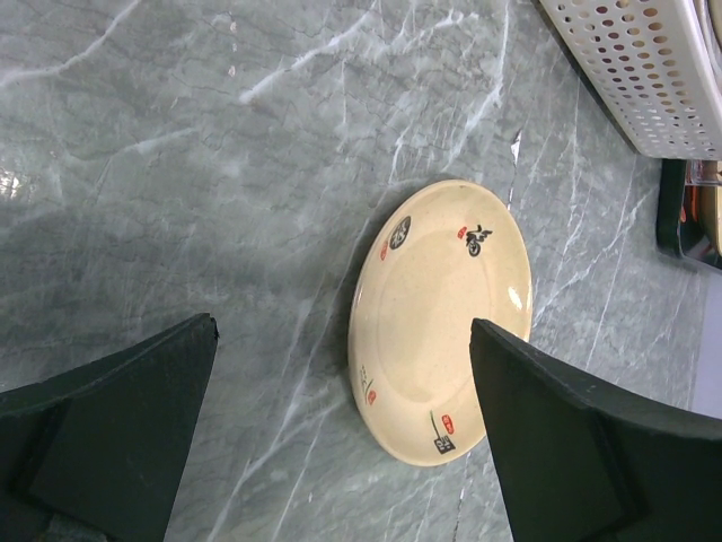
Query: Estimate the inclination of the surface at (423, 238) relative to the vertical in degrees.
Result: 84°
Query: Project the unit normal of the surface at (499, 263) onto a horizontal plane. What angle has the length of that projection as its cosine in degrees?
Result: 57°
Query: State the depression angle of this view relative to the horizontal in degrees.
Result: 49°
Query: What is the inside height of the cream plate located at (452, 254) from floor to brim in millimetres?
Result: 15 millimetres
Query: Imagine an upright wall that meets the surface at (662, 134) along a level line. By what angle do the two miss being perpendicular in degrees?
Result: 75°
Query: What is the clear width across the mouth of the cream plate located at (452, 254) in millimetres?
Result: 139 millimetres
